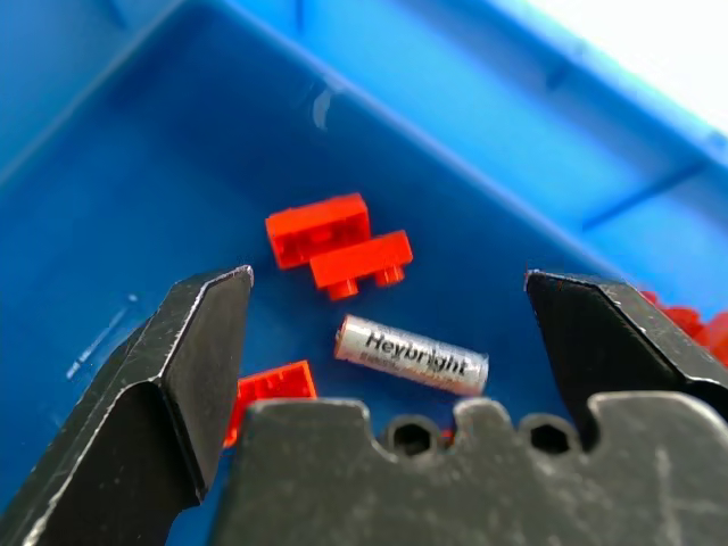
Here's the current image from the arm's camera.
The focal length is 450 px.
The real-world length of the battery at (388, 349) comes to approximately 5 centimetres.
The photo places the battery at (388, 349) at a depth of 13 centimetres.
